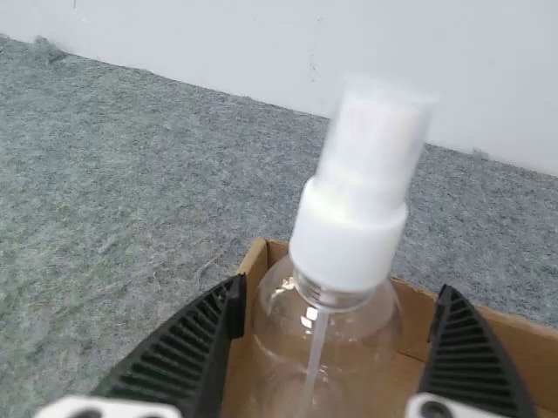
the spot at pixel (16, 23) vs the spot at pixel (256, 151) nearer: The spot at pixel (256, 151).
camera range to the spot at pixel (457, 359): 0.084m.
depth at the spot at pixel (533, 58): 0.373m.
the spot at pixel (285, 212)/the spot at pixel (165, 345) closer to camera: The spot at pixel (165, 345).
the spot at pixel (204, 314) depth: 0.114m.
